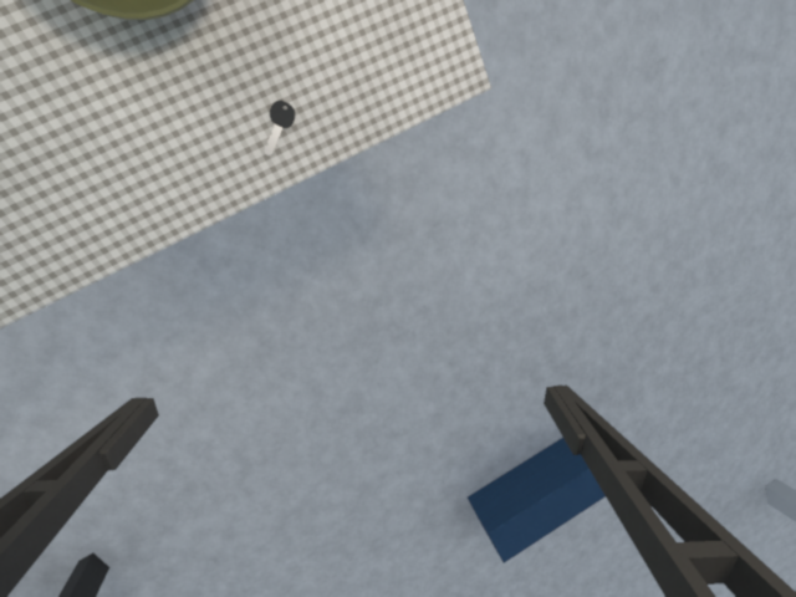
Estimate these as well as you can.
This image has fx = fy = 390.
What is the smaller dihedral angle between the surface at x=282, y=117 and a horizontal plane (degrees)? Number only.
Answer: 0
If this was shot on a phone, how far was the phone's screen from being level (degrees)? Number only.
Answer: 21
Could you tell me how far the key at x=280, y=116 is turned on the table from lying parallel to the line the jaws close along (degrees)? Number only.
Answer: 64
